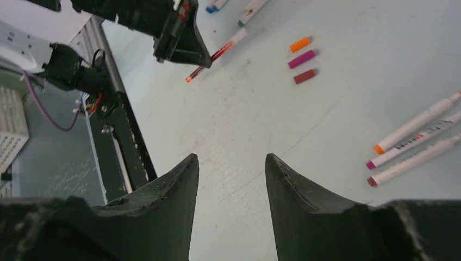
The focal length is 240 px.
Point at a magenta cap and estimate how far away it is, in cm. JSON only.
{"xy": [304, 57], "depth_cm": 35.4}
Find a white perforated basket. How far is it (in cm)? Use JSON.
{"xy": [13, 126], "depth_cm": 74.0}
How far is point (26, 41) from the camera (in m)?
0.443
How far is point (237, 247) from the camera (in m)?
0.340
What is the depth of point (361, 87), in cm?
31.3
